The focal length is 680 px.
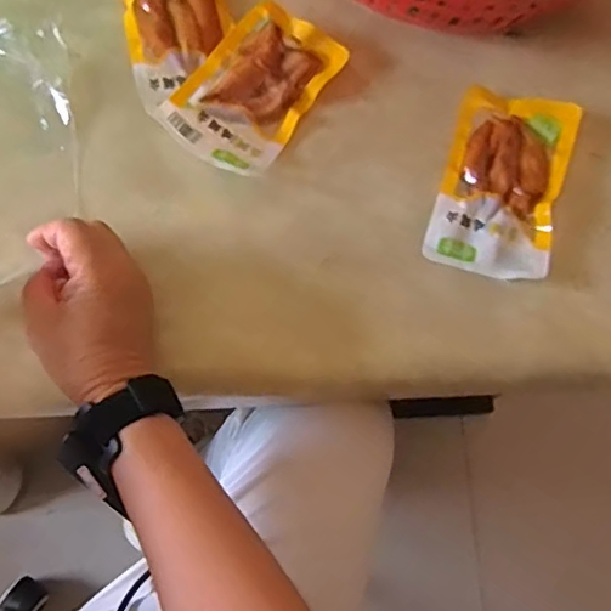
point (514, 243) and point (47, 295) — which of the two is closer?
point (47, 295)

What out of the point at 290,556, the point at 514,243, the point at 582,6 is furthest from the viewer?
the point at 582,6

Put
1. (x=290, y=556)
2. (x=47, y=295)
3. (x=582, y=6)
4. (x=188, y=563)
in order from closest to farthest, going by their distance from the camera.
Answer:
(x=188, y=563), (x=47, y=295), (x=290, y=556), (x=582, y=6)

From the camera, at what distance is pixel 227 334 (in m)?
0.451

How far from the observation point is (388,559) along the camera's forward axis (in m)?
1.035

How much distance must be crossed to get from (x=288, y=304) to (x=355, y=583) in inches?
7.57

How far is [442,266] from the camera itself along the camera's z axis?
0.486 m

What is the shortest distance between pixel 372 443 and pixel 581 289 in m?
0.177

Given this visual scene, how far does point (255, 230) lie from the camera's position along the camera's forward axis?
46.9 centimetres

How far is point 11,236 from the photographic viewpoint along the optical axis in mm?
456

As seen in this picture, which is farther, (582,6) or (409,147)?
(582,6)

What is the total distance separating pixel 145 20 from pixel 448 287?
29.6 cm

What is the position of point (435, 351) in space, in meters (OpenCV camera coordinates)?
(0.086, 0.032, 0.469)

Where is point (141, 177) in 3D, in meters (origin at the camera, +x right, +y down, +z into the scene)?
(-0.116, -0.089, 0.473)

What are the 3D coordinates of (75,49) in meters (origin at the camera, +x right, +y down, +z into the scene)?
(-0.173, -0.191, 0.506)

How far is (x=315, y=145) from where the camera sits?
50.5 cm

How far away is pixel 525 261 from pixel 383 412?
0.481ft

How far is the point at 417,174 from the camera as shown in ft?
1.682

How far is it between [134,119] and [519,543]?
3.053 ft

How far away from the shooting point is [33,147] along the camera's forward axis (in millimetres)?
475

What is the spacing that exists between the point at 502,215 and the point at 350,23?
0.192 metres

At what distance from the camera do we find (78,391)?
37.0 centimetres
